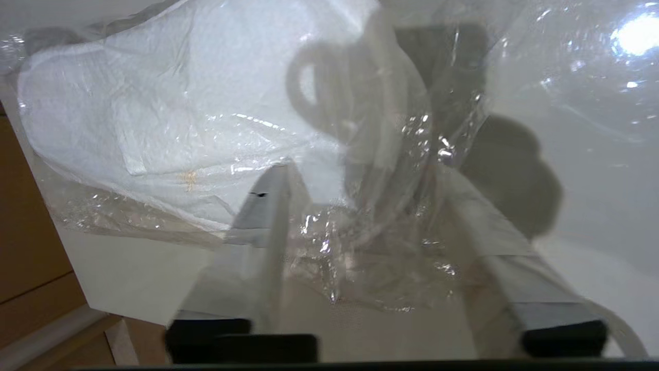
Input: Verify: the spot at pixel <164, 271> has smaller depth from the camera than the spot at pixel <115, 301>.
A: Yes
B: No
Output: A
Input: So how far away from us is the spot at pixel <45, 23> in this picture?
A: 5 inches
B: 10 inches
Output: B
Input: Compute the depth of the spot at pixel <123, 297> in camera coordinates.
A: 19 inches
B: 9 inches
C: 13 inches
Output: C
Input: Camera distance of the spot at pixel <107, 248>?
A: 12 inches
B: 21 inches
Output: A
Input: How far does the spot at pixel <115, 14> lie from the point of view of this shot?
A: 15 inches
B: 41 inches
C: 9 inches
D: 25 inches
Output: C
